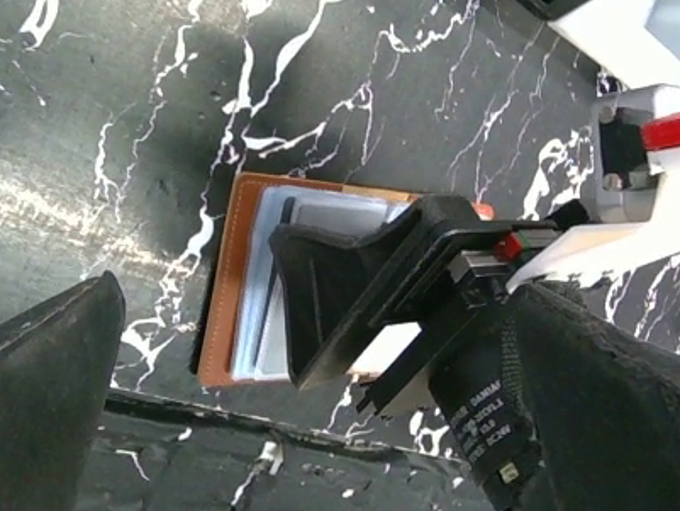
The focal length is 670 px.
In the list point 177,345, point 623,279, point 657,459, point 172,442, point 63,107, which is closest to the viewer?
point 657,459

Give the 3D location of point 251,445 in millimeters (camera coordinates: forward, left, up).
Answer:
(362, 47, -101)

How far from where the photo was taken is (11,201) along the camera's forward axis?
0.249 meters

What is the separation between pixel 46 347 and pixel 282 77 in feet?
0.679

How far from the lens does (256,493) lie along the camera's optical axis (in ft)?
1.229

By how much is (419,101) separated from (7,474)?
11.02 inches

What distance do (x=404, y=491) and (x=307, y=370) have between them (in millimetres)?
226

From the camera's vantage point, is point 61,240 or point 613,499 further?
point 61,240

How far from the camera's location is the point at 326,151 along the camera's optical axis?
318 mm

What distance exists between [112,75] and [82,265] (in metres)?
0.079

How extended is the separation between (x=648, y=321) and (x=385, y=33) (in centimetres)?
35.7

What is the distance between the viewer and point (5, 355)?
0.313ft

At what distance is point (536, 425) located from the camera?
0.449 feet

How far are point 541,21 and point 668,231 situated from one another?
7.10 inches

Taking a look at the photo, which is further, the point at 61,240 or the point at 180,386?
the point at 180,386

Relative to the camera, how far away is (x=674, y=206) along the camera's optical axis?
185mm

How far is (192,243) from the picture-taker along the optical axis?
0.297m

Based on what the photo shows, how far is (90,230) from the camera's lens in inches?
10.62

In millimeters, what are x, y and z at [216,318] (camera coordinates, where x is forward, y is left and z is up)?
(314, 58, -29)

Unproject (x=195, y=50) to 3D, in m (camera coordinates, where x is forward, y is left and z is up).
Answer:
(0.266, 0.059, 0.084)

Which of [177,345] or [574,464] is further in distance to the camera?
[177,345]

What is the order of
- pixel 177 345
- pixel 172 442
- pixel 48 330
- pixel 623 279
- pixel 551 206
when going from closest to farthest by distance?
pixel 48 330
pixel 177 345
pixel 172 442
pixel 551 206
pixel 623 279

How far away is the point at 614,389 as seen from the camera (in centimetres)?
10.0
